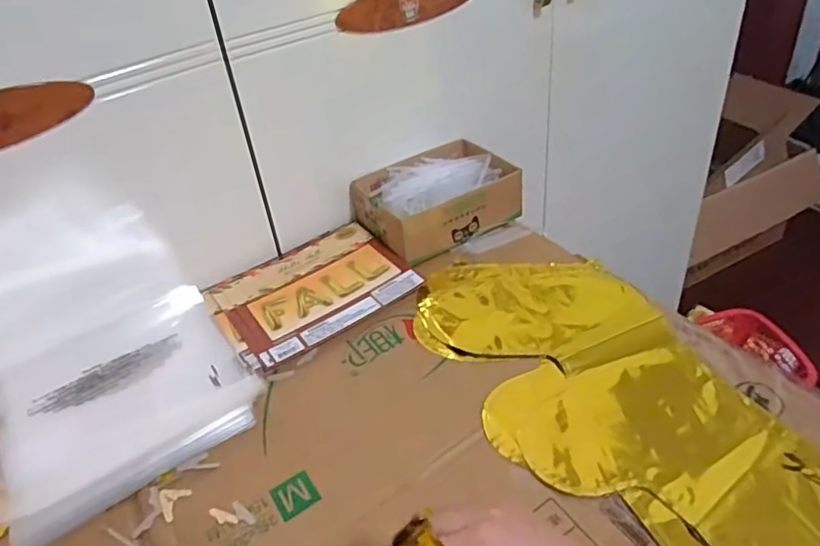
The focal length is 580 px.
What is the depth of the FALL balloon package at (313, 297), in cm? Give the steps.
Edges: (225, 336), (391, 251)
True size ≈ 21.8 cm
Size in the image = √((391 − 225)² + (336 − 251)²) = 186 px
Distance from the camera = focal length × true size ÷ size in the image = 580 × 21.8 ÷ 186 = 68.0 cm
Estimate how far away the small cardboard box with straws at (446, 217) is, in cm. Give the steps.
Edges: (366, 229), (516, 165)
True size ≈ 21.1 cm
Size in the image = √((516 − 366)² + (229 − 165)²) = 163 px
Distance from the camera = focal length × true size ÷ size in the image = 580 × 21.1 ÷ 163 = 75.1 cm
